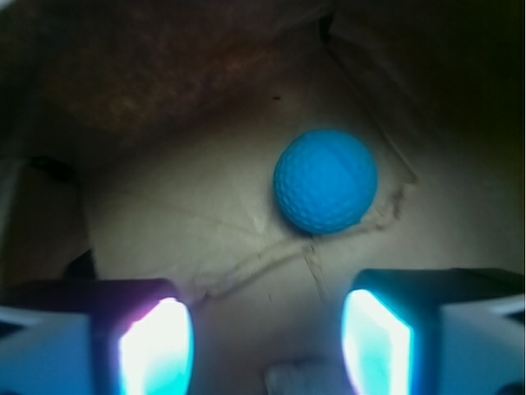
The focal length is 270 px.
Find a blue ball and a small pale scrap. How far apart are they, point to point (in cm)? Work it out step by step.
Blue ball: pixel (325, 180), depth: about 10.5 cm
Small pale scrap: pixel (306, 380), depth: about 11.6 cm
Offset in the image plane: about 8.7 cm
Depth offset = 11.6 - 10.5 = 1.1 cm
Total distance = sqrt(offset in the image plane^2 + depth offset^2) = sqrt(8.7^2 + 1.1^2) = 8.8 cm
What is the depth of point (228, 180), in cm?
13.5
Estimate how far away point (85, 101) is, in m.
0.119
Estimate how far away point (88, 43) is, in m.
0.098
